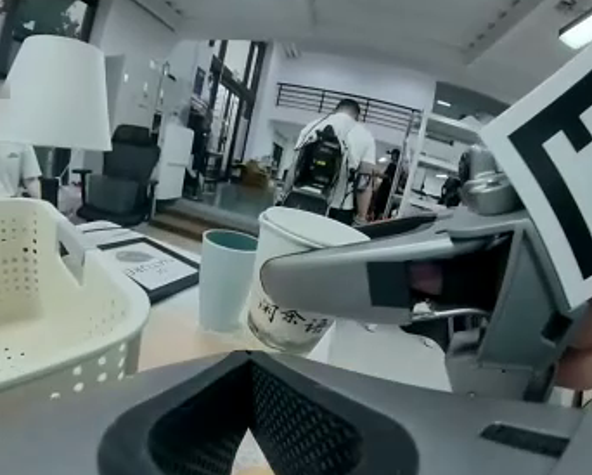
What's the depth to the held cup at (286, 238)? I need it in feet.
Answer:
0.5
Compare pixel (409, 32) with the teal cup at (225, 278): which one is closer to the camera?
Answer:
teal cup at (225, 278)
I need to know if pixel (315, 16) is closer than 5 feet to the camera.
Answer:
No.
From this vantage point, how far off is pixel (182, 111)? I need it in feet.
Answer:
9.9
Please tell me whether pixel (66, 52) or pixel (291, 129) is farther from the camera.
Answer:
pixel (291, 129)
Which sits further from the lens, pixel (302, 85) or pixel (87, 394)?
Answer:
pixel (302, 85)
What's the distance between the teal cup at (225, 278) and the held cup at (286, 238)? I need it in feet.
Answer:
0.6
